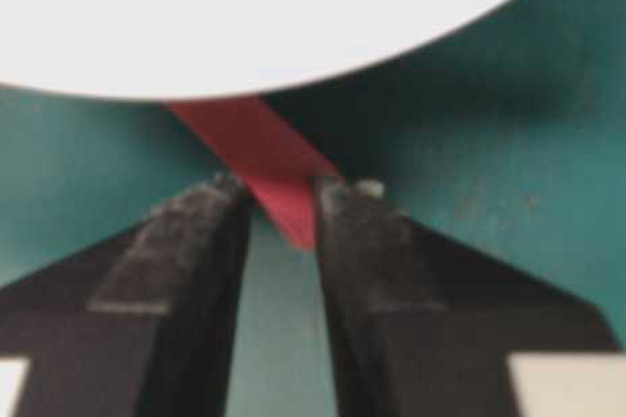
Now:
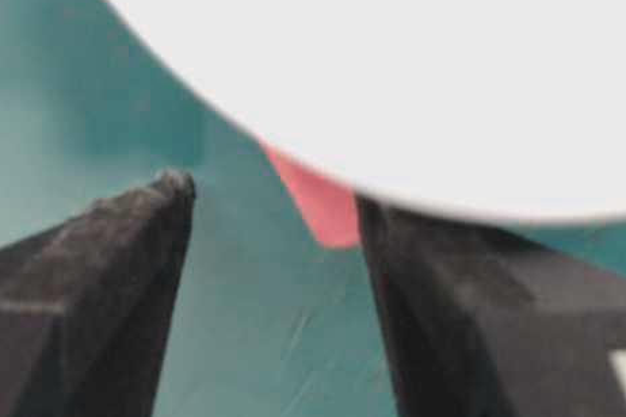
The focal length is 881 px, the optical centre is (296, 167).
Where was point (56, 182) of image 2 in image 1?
[18, 262]
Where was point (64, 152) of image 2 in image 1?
[12, 229]
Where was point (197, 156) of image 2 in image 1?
[144, 182]
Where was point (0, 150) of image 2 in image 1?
out of view
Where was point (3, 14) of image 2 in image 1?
out of view
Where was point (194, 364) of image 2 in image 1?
[241, 400]
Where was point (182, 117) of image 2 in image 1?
[111, 149]
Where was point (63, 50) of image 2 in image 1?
out of view
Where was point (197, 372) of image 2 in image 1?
[248, 407]
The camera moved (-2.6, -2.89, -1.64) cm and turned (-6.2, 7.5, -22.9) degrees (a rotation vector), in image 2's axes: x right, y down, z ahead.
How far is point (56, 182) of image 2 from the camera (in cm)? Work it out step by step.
Same point in image 1: (18, 262)
Lens distortion: small
With the camera's turn undone = (18, 262) rotated by (6.2, -7.5, 22.9) degrees = (-109, 26)
Parallax in x = -109 - 56 = -165 px
Pixels from centre = -109 - 296 = -405 px
Depth = (focal length * move right - pixels from centre * move ahead) / parallax = (881 * (-2.6) - (-405) * (-1.64)) / (-165) = (-2290.6 - 664.2) / (-165) = -2954.8 / (-165) = 17.9 cm
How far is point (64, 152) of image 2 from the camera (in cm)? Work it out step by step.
Same point in image 1: (12, 229)
Lens distortion: small
With the camera's turn undone = (12, 229) rotated by (6.2, -7.5, 22.9) degrees = (-103, -9)
Parallax in x = -103 - 64 = -167 px
Pixels from centre = -103 - 296 = -399 px
Depth = (focal length * move right - pixels from centre * move ahead) / parallax = (881 * (-2.6) - (-399) * (-1.64)) / (-167) = (-2290.6 - 654.36) / (-167) = -2944.96 / (-167) = 17.6 cm
